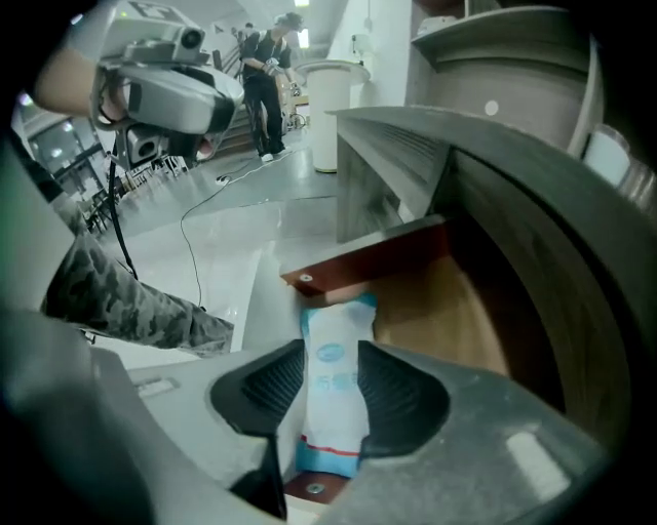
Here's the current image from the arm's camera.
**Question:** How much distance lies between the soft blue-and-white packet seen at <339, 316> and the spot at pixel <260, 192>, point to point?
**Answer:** The segment joining the soft blue-and-white packet seen at <339, 316> and the spot at pixel <260, 192> has a length of 104.0 cm.

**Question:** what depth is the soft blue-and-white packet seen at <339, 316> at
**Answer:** The camera sees the soft blue-and-white packet seen at <339, 316> at a depth of 13.4 cm.

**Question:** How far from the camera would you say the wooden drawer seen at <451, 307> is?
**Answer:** From the lens, the wooden drawer seen at <451, 307> is about 12.0 cm away.

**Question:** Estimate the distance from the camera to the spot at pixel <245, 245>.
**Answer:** Seen from the camera, the spot at pixel <245, 245> lies at a depth of 101.4 cm.

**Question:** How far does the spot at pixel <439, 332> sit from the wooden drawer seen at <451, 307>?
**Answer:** The straight-line distance between the wooden drawer seen at <451, 307> and the spot at pixel <439, 332> is 2.6 cm.

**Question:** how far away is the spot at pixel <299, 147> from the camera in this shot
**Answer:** Along the camera's viewing axis, the spot at pixel <299, 147> is 168.2 cm out.

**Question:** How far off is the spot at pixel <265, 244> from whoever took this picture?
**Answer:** The range from the camera to the spot at pixel <265, 244> is 101.1 cm.

